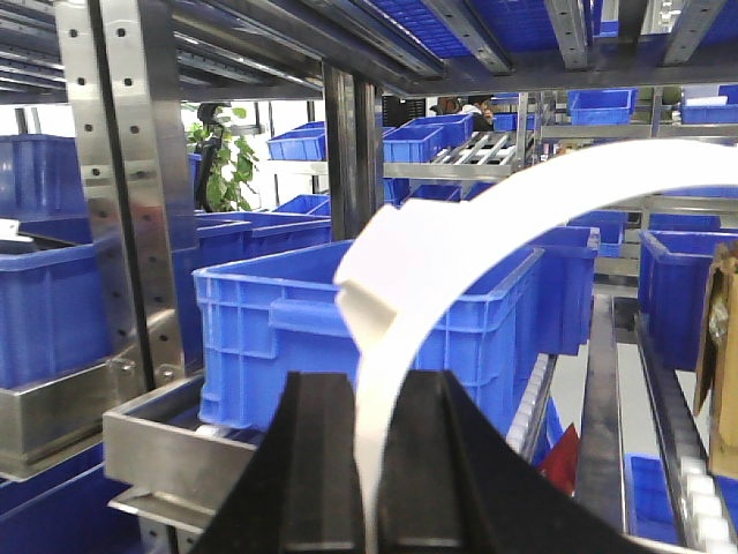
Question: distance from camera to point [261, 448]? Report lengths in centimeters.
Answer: It's roughly 9.2cm from the lens.

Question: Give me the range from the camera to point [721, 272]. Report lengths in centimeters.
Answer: Maybe 61.9cm.

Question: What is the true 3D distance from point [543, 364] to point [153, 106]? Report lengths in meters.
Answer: Best guess: 0.635m.

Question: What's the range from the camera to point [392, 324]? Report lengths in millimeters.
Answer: It's about 96mm away.

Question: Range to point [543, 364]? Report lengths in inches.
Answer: Around 33.9in.

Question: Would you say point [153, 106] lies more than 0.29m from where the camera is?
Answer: Yes.

